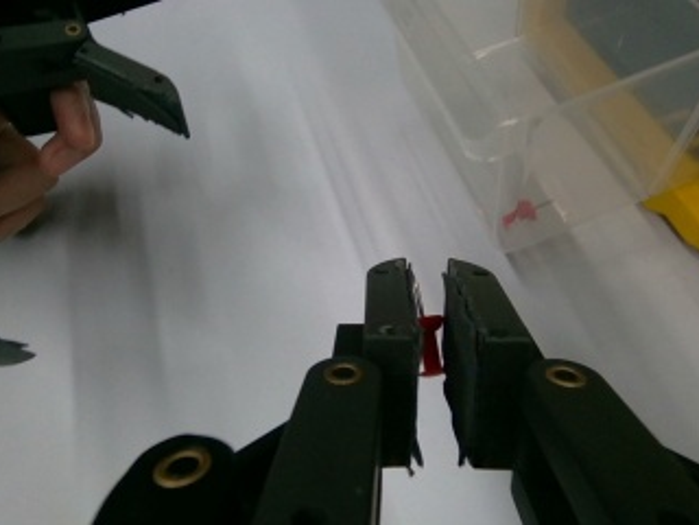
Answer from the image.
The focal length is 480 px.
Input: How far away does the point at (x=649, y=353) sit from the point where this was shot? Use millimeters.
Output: 184 mm
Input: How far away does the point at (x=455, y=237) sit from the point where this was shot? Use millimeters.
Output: 224 mm
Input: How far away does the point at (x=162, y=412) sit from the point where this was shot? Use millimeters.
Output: 210 mm
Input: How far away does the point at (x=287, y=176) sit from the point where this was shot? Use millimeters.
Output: 260 mm
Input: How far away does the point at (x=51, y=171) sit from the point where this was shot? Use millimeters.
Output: 204 mm
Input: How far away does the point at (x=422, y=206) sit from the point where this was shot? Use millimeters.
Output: 236 mm
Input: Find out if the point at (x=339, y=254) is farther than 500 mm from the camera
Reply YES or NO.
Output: NO
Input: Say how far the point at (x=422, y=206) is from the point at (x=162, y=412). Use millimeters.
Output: 152 mm
